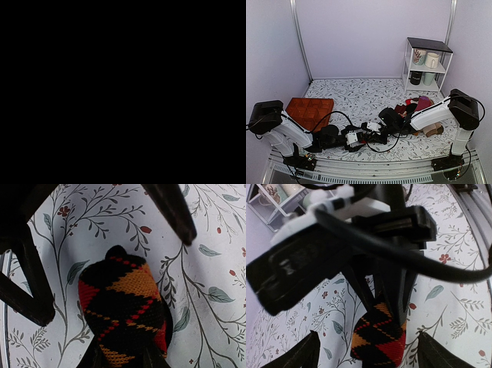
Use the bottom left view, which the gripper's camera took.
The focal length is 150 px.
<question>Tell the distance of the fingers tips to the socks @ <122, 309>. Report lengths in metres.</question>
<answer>0.037 m</answer>
